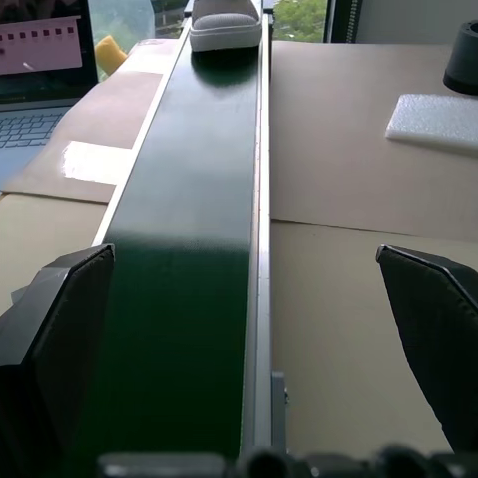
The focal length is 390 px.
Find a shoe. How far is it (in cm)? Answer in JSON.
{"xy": [227, 23], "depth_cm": 33.0}
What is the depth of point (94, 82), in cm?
51.5
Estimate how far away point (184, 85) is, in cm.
30.9
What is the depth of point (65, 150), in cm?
34.3
